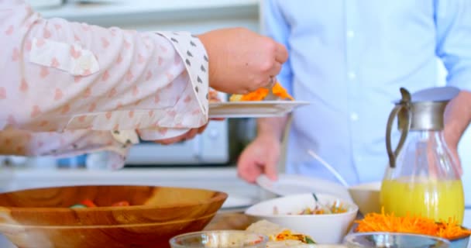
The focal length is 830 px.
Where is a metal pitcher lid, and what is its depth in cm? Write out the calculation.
Position in the image: (433, 94)
Edges: (394, 101), (459, 91)
Span in pixels = √((459 - 394)² + (101 - 91)²) = 66 px
Actual span ≈ 11.4 cm
Distance from the camera = focal length · actual span / span in pixels = 830 · 11.4 / 66 = 143.4 cm
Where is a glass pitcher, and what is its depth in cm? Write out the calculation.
Position in the image: (422, 160)
Edges: (419, 91), (424, 215)
Span in pixels = √((424 - 419)² + (215 - 91)²) = 124 px
Actual span ≈ 21.7 cm
Distance from the camera = focal length · actual span / span in pixels = 830 · 21.7 / 124 = 145.2 cm
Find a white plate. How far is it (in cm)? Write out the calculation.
Position in the image: (252, 108)
Edges: (209, 111), (308, 103)
Span in pixels = √((308 - 209)² + (111 - 103)²) = 99 px
Actual span ≈ 18.7 cm
Distance from the camera = focal length · actual span / span in pixels = 830 · 18.7 / 99 = 156.8 cm
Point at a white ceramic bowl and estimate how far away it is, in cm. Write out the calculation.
Position in the image: (307, 222)
Edges: (249, 208), (351, 224)
Span in pixels = √((351 - 249)² + (224 - 208)²) = 103 px
Actual span ≈ 16.7 cm
Distance from the camera = focal length · actual span / span in pixels = 830 · 16.7 / 103 = 134.6 cm
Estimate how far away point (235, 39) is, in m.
1.337
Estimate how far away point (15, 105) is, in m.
1.161
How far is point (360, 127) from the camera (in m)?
2.200
